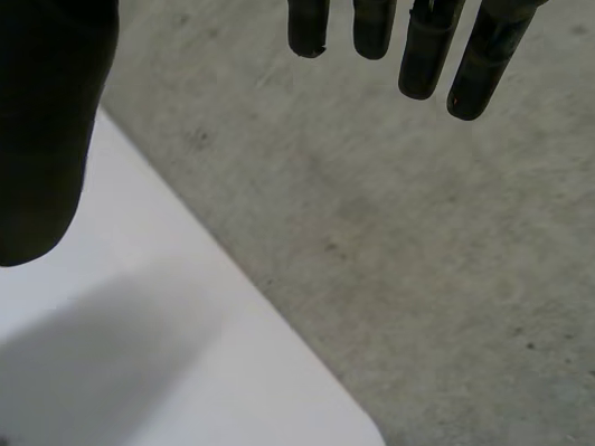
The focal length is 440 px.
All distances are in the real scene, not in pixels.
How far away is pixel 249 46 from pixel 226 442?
399 mm

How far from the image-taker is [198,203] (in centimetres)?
54.9

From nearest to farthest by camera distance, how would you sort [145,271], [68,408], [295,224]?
1. [68,408]
2. [145,271]
3. [295,224]

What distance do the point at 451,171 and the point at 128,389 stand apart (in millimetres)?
377

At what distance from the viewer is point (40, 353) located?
0.27 m

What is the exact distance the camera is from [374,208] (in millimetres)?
508

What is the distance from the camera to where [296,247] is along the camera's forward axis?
53.8cm

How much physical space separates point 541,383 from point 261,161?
0.41 m

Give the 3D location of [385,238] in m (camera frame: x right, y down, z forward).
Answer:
(0.101, 0.018, 0.514)

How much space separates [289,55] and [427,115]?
0.548ft

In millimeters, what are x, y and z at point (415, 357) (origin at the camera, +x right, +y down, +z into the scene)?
(142, 162, 540)

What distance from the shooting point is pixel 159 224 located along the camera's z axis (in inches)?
18.73

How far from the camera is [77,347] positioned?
0.955 feet

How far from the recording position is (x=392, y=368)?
1.801ft

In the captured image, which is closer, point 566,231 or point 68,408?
point 68,408

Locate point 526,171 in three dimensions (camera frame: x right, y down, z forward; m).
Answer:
(0.242, -0.055, 0.467)

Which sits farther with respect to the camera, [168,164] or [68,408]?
[168,164]

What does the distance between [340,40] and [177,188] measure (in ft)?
0.86

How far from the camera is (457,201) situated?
1.601 feet

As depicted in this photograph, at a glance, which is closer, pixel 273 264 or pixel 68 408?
pixel 68 408

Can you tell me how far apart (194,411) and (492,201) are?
0.36m

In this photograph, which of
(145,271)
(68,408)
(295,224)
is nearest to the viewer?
(68,408)

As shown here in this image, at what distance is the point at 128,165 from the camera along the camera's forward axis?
0.50m
